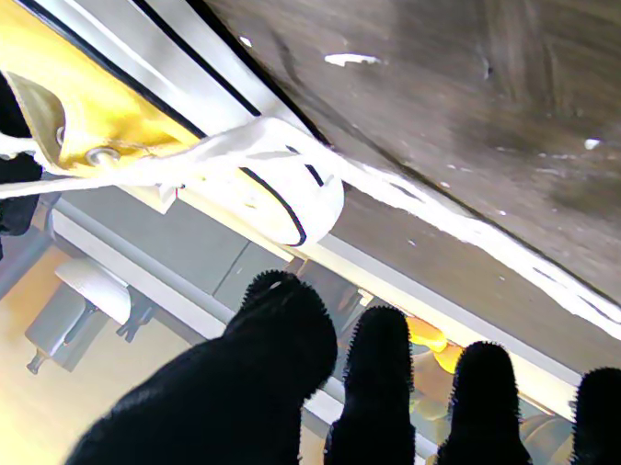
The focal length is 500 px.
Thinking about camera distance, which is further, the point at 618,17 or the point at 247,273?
the point at 247,273

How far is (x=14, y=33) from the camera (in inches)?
6.07

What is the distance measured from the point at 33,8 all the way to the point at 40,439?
24.69 inches

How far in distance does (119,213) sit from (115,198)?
0.024m

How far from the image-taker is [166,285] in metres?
0.638

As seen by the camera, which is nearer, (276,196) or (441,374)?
(276,196)

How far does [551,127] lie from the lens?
0.117 meters

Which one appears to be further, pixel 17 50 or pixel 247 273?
pixel 247 273

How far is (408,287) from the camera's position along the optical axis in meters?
0.507

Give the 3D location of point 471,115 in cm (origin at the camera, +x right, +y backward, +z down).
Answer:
(4.4, -13.5, -3.2)

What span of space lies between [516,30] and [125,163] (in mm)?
151

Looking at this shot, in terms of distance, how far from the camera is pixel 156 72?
178mm

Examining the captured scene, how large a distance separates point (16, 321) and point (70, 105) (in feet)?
2.055

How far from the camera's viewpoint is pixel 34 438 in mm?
632

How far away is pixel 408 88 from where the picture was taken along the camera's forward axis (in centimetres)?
14.4

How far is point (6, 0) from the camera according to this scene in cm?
15.0

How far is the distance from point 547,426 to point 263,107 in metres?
0.413

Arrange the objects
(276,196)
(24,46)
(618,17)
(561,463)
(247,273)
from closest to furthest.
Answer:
1. (618,17)
2. (24,46)
3. (276,196)
4. (561,463)
5. (247,273)

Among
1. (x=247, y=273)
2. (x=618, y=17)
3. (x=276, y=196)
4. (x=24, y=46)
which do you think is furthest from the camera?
(x=247, y=273)

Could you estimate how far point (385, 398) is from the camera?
4.21 inches

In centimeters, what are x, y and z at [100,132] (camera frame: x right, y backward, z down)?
(-7.3, -18.8, -3.5)

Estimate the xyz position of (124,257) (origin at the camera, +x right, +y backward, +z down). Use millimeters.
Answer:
(-237, -673, 34)

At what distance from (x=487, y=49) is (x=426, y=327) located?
1.420ft
